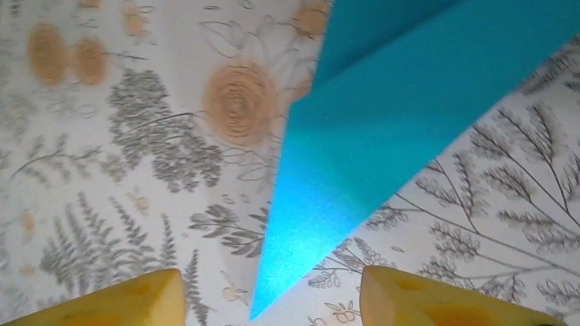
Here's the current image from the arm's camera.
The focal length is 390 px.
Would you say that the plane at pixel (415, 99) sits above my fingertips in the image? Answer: yes
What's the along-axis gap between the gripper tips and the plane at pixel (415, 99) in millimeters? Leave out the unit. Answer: 53
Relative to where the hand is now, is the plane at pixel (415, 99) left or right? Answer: right
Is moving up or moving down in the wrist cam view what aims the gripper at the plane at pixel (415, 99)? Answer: up
